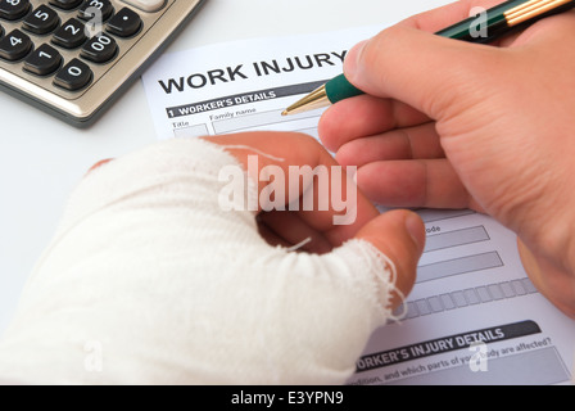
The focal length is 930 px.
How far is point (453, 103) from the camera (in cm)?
25.7
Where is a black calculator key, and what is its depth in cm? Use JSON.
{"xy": [73, 76], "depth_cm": 29.1}
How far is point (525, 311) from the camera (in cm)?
26.3
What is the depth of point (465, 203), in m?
0.284
